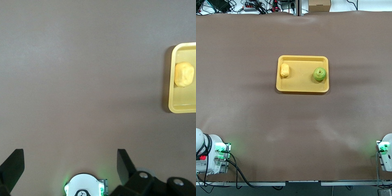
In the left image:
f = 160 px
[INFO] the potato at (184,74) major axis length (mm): 92
